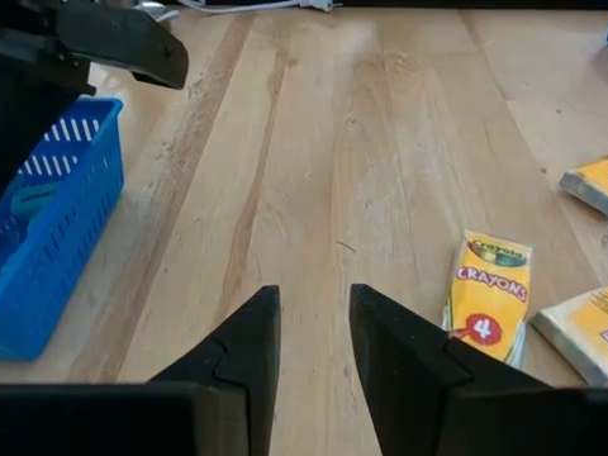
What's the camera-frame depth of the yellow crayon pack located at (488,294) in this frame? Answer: 20.4 centimeters
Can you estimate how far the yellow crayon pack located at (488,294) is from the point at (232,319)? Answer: 16.2 centimeters
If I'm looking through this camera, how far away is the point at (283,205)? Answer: 26.7 centimeters
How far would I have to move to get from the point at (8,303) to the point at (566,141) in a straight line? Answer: 37.1 centimeters
